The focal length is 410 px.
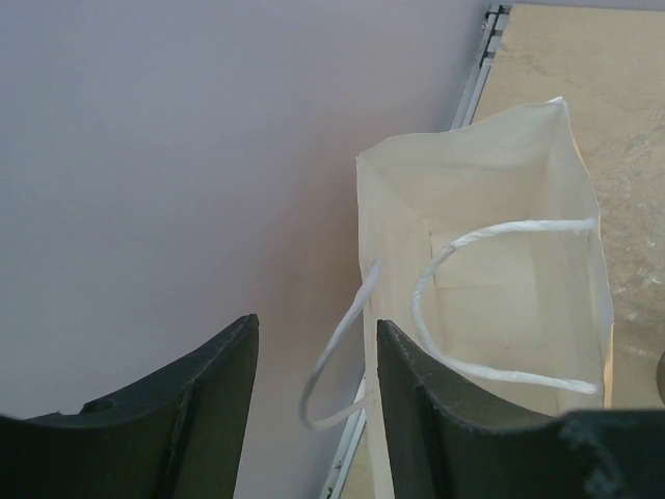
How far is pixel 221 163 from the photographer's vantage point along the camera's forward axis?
0.209 metres

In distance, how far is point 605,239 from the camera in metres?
0.420

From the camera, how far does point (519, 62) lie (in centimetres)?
47.6

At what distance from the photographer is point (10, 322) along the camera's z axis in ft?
0.467

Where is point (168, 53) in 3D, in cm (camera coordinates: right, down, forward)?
(-6.9, -8.0, 16.2)

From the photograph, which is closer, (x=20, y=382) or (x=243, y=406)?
(x=243, y=406)

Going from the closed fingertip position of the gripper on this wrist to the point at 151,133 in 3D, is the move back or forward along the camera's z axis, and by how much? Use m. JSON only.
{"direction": "forward", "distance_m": 0.019}

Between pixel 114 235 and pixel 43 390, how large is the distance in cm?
6.8

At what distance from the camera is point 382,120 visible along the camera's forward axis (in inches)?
14.21

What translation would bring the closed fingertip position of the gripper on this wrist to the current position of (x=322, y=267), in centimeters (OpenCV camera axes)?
(-0.6, -1.1, 20.5)

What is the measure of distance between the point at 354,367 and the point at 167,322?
0.318 m

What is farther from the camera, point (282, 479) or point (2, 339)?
point (282, 479)

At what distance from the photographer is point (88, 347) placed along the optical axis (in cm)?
17.4

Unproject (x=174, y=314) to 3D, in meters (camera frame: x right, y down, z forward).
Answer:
(-0.087, 0.033, 0.213)

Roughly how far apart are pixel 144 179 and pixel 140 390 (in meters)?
0.119

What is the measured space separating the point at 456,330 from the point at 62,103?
407mm

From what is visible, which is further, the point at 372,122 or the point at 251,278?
the point at 372,122

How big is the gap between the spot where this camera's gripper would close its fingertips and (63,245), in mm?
99

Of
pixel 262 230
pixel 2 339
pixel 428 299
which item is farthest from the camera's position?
pixel 428 299

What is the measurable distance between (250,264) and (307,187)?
0.069 metres

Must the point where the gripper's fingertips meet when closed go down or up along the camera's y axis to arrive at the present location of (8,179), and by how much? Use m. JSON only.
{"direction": "up", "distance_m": 0.048}

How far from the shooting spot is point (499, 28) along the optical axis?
499 mm

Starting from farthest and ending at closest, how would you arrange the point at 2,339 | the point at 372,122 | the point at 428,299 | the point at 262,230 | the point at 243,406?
the point at 428,299 → the point at 372,122 → the point at 262,230 → the point at 2,339 → the point at 243,406

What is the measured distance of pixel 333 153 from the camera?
0.304m

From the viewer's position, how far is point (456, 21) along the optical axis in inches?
17.72

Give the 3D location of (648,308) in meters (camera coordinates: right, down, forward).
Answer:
(0.306, 0.055, 0.395)

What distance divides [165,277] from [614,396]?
1.416 feet
